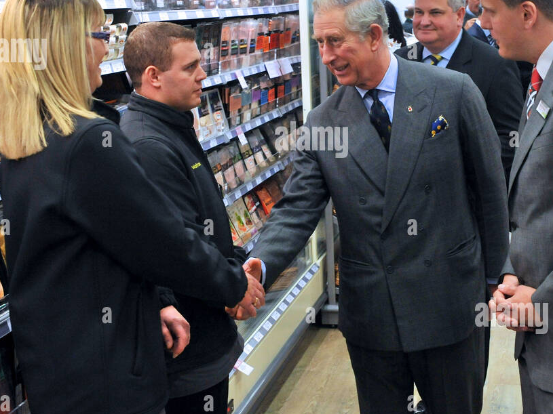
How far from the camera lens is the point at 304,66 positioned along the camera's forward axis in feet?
15.3

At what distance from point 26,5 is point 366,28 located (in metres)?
1.02

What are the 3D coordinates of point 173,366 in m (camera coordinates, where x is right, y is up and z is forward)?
(-0.30, -0.46, 2.36)

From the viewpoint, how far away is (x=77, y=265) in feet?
5.52

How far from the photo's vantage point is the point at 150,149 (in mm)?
2206

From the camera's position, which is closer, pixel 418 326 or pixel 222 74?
pixel 418 326

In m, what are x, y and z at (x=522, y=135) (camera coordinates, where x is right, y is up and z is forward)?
(0.61, 0.18, 1.95)

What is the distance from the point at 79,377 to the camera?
172cm

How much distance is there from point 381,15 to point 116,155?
1.07 m

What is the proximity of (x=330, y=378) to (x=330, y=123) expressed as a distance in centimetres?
220

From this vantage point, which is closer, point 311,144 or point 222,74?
point 311,144

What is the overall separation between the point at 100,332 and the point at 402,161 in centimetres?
103

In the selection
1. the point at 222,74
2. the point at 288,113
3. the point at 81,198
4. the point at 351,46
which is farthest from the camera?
the point at 288,113

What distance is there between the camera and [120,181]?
5.37 ft

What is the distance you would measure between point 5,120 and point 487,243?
62.3 inches

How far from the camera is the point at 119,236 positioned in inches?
65.3

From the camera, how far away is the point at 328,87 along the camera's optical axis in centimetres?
492

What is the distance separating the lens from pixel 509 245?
211 centimetres

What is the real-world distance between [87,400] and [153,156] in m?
0.72

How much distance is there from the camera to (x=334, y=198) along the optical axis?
2.46 metres

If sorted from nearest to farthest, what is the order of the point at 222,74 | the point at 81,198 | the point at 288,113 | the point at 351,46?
1. the point at 81,198
2. the point at 351,46
3. the point at 222,74
4. the point at 288,113

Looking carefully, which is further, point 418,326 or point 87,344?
point 418,326

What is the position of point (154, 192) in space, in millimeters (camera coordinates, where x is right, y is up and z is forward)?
(-257, 30, 1699)
